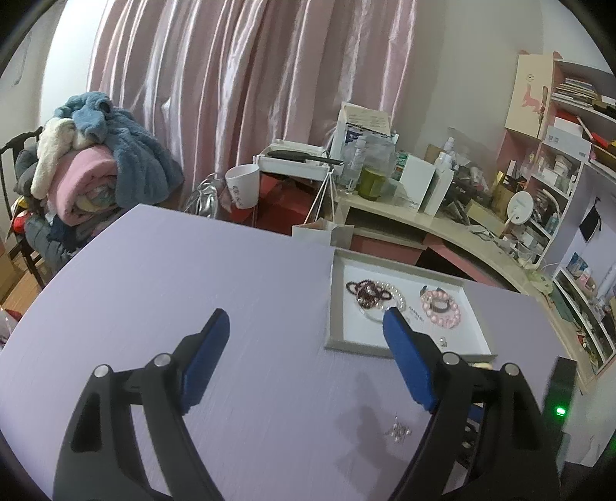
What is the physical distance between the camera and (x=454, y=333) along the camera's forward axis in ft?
1.08

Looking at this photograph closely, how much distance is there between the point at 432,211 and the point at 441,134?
468 millimetres

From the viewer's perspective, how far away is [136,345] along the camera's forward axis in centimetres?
20.8

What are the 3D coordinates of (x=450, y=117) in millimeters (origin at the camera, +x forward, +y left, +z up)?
(866, -702, 658)

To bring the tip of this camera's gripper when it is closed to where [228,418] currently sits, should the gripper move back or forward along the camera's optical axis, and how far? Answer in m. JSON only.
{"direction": "forward", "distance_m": 0.049}

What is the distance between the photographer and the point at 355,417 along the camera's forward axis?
205 mm

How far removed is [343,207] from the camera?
71.7 cm

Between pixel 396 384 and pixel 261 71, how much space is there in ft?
3.55

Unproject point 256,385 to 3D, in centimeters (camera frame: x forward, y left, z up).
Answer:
(21.7, 5.3, -14.1)

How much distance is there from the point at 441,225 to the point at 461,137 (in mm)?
544

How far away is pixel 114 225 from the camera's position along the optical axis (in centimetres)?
36.7

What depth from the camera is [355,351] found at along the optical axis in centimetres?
26.9

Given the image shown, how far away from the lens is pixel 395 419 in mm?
204

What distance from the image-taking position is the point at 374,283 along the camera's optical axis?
383 millimetres

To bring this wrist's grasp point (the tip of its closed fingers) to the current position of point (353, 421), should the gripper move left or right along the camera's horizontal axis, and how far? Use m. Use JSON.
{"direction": "right", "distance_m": 0.049}

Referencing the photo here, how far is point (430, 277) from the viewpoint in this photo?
421 millimetres

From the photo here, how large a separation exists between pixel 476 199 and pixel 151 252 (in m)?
1.28

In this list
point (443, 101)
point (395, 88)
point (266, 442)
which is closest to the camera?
point (266, 442)

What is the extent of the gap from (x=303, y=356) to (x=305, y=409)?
6.7 cm

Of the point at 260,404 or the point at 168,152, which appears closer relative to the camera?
the point at 260,404

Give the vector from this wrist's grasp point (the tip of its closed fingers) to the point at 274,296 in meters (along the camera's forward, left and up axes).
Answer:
(0.198, 0.046, -0.028)

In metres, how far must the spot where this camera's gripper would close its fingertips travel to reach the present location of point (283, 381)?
0.15

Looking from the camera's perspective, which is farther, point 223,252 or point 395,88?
point 395,88

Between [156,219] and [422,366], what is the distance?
50.6 centimetres

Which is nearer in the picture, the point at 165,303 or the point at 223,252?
the point at 165,303

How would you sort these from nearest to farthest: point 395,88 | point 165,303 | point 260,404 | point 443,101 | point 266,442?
point 266,442 < point 260,404 < point 165,303 < point 395,88 < point 443,101

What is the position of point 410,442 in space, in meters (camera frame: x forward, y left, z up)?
(0.179, -0.114, -0.211)
